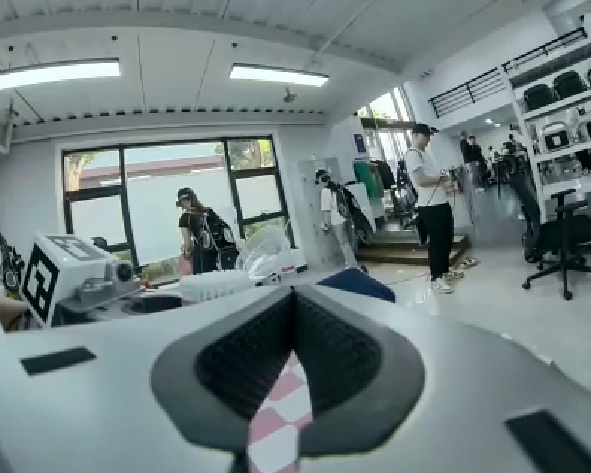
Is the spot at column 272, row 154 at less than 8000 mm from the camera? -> Yes
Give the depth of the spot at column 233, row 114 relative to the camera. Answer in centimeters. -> 327.3
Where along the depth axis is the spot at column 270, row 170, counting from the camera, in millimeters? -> 4026
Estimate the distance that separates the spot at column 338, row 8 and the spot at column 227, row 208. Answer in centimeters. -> 287.0
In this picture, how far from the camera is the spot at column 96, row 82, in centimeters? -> 160.6
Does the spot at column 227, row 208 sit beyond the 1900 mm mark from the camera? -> Yes
